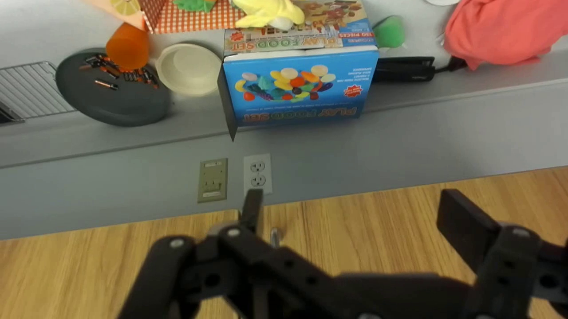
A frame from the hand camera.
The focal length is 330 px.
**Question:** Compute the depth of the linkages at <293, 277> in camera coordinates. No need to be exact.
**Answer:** 9 centimeters

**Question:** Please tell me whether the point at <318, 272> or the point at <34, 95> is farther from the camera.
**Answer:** the point at <34, 95>

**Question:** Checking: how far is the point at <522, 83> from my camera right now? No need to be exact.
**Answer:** 79 centimeters

